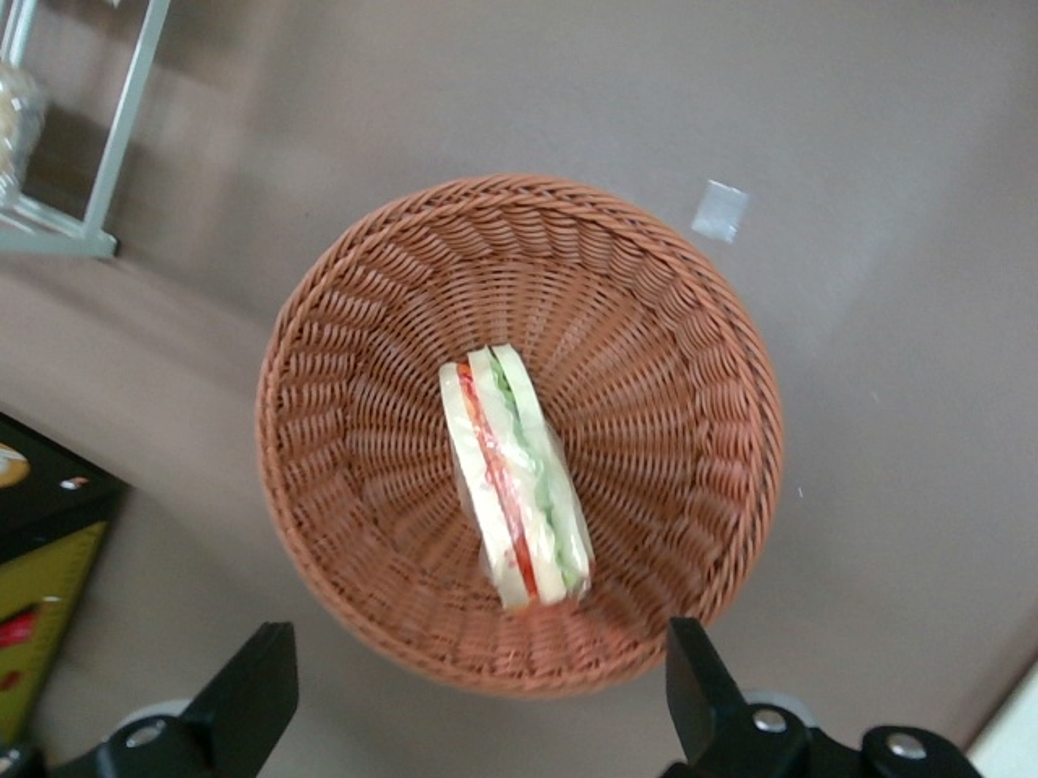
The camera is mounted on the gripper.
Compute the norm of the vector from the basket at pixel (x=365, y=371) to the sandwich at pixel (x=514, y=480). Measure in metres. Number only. 0.140
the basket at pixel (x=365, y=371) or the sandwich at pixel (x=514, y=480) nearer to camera sandwich
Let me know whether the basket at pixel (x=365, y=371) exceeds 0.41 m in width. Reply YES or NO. NO
